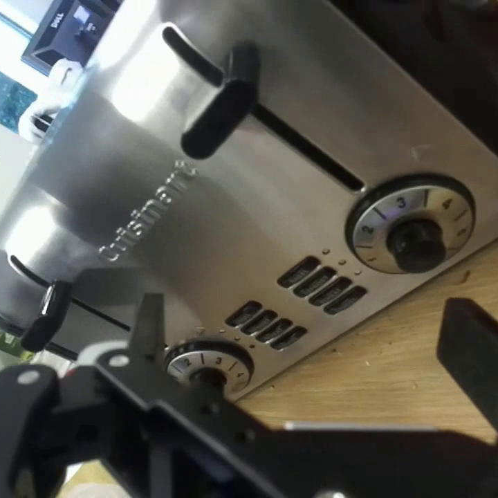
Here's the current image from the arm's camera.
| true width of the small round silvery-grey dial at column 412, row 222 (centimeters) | 4.8 |
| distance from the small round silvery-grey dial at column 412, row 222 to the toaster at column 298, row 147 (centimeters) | 5.4 |
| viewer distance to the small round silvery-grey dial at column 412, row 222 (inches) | 7.7 |
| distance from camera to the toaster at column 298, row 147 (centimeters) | 18.5 |
